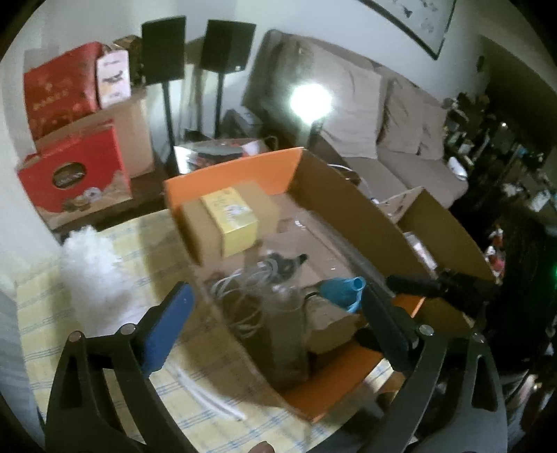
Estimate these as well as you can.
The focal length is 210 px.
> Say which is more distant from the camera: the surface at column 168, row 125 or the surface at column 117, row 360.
the surface at column 168, row 125
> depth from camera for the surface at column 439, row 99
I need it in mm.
roughly 1607 mm
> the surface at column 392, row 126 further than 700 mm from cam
yes
